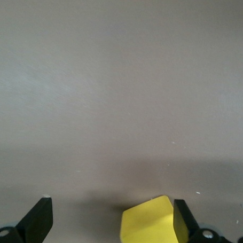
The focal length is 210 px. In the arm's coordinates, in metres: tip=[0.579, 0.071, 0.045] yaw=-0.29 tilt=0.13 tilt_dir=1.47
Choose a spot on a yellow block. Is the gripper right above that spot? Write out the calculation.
Yellow block: pixel (147, 230)
Going straight down, the gripper lands at: (118, 188)
Gap right in the image ≈ 0.026 m
Gap up in the image ≈ -0.020 m
Image right, in the arm's axes = (cos(yaw), sin(yaw)) = (cos(-0.29), sin(-0.29)) = (0.958, -0.286)
Image up, in the arm's axes = (-sin(yaw), cos(yaw)) = (0.286, 0.958)
Move = gap right · image right + gap up · image up = 0.026 · (0.958, -0.286) + (-0.020) · (0.286, 0.958) = (0.019, -0.027) m
New position = tip + move = (0.579, 0.071) + (0.019, -0.027) = (0.598, 0.044) m
Distance to move = √(0.019² + (-0.027)²) = 0.033 m
Lined up (within 0.02 m)? 0.033 ≥ 0.02, so no
